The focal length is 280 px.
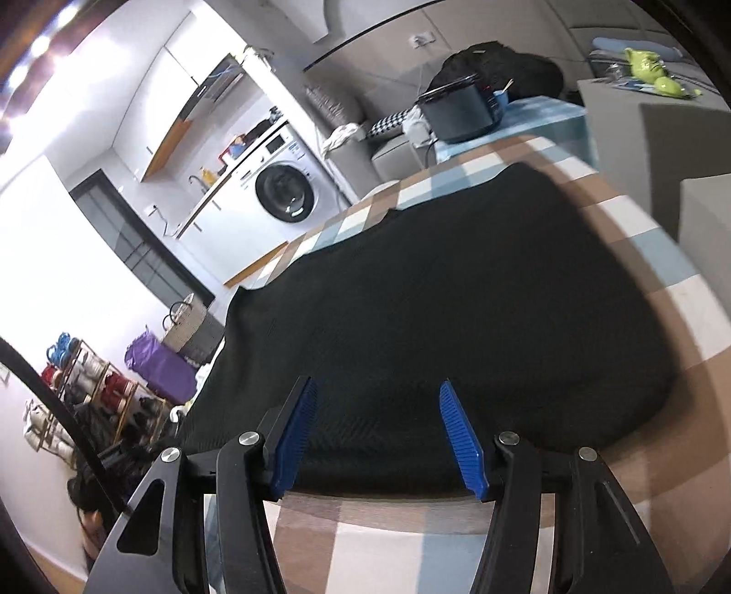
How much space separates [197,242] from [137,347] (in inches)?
65.63

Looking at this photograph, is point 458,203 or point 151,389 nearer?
point 458,203

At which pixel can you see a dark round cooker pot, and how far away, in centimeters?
(461, 113), 74.1 centimeters

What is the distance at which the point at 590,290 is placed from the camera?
158 mm

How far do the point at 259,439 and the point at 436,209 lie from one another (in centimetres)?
34.5

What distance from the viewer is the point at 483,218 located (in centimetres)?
27.9

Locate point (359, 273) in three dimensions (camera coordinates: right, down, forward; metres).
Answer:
(-0.020, -0.051, 0.338)

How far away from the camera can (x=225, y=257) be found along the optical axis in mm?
2611

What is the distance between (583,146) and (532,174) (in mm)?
713

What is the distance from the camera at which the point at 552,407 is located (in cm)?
13.3

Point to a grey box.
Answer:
(640, 132)

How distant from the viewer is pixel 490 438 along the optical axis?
75 millimetres

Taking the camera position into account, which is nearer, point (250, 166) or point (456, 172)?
point (456, 172)

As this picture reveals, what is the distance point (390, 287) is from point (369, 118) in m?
2.210

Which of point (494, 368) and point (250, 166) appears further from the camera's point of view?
point (250, 166)

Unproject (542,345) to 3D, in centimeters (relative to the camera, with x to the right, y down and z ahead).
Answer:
(11.0, 2.0, 16.1)

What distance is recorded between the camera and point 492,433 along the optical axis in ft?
0.255

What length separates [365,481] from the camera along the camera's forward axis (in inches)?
6.35

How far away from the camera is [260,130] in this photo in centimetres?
169.0
